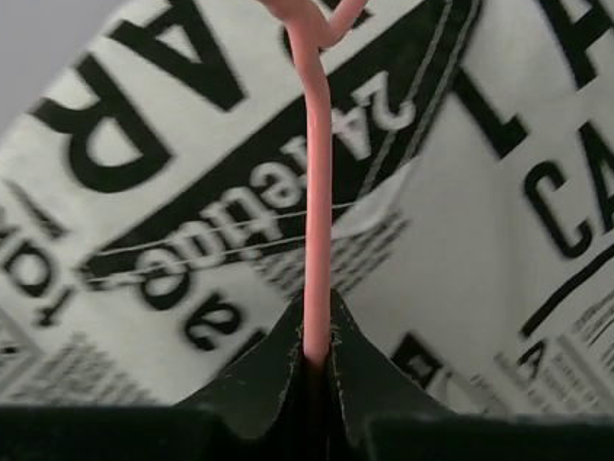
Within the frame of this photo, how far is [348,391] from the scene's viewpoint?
0.084 metres

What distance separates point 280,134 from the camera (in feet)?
0.540

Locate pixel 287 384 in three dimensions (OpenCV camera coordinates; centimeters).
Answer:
(-0.3, 2.3, 8.7)

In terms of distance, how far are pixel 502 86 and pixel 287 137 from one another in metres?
0.070

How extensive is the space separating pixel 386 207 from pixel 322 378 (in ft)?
0.267

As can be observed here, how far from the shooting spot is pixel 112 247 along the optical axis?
161mm

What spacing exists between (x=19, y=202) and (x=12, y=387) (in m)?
0.052

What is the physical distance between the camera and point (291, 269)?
160 mm

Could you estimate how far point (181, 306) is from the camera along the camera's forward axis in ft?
0.526

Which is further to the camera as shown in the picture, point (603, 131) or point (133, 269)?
point (603, 131)

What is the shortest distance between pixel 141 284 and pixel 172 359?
2.3 cm

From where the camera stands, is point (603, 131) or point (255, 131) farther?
point (603, 131)

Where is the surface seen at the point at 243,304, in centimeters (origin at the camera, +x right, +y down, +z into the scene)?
(-1.8, 2.1, 16.0)

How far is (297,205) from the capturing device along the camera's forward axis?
0.161 m

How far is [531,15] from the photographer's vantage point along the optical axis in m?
0.179

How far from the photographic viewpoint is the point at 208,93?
167mm

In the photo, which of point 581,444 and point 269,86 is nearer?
point 581,444
